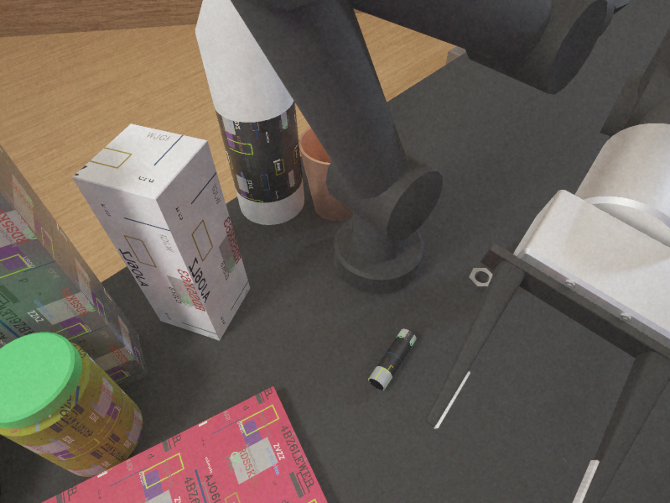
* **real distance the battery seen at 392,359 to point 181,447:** 8.1 in
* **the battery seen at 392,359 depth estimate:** 17.1 in
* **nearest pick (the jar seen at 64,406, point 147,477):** the jar seen at 64,406
